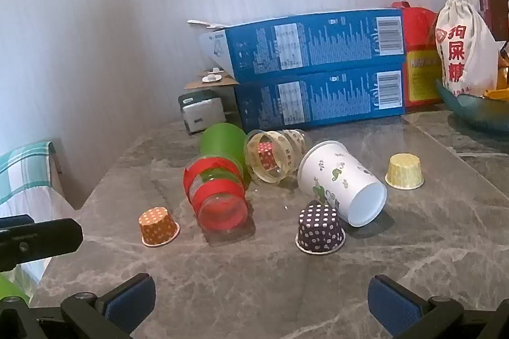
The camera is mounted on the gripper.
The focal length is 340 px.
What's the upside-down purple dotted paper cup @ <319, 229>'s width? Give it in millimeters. Something like 46 mm.
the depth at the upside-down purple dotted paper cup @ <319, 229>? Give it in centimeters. Estimated at 30.3 cm.
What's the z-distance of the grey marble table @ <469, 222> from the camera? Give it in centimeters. Estimated at 30.2 cm.
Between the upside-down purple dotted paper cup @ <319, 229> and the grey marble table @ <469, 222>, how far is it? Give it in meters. roughly 0.162 m
